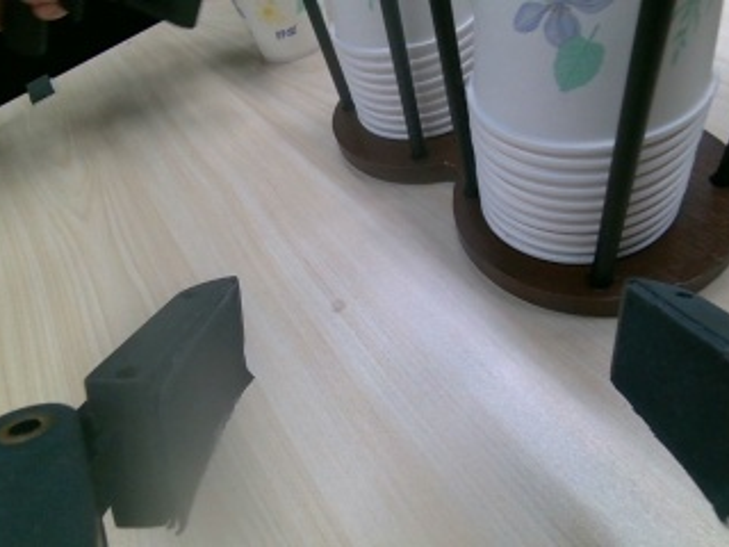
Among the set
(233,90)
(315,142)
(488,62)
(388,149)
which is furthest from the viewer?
(233,90)

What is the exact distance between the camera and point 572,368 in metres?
0.16

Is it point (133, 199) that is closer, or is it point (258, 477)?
point (258, 477)

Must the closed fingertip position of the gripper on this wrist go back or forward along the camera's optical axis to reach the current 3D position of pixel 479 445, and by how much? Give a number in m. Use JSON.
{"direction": "forward", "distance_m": 0.042}

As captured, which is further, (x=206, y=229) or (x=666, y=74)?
(x=206, y=229)

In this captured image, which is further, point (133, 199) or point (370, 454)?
point (133, 199)

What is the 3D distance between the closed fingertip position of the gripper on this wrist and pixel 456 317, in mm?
76

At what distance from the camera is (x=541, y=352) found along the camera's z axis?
0.17 meters

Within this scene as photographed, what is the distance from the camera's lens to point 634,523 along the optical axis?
0.13 metres

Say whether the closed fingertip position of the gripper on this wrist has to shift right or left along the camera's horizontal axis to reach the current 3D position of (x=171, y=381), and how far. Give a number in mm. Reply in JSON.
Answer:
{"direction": "left", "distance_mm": 40}

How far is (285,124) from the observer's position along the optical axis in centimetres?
30.0

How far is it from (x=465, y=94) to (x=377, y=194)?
80 mm

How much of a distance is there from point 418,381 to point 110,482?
0.12 metres

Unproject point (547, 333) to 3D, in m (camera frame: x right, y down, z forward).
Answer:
(0.064, 0.021, 0.169)

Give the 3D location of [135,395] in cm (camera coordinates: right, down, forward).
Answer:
(-2.9, 1.6, 6.5)

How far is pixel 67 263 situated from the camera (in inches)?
10.78

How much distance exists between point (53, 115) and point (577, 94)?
0.42 m

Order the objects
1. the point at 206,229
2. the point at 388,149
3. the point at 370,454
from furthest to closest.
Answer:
1. the point at 206,229
2. the point at 388,149
3. the point at 370,454

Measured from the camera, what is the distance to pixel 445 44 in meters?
0.15

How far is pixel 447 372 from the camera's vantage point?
6.75 inches

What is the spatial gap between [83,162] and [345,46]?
0.22 meters

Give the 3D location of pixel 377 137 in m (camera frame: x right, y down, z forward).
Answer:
(0.007, -0.067, 0.245)

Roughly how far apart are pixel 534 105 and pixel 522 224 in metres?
0.05

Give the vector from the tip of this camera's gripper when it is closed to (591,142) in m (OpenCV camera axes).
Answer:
(0.048, -0.042, 0.019)

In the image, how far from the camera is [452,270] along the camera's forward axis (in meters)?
0.20

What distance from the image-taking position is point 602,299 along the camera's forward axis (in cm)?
15.9

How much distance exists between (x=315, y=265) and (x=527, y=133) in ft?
0.37
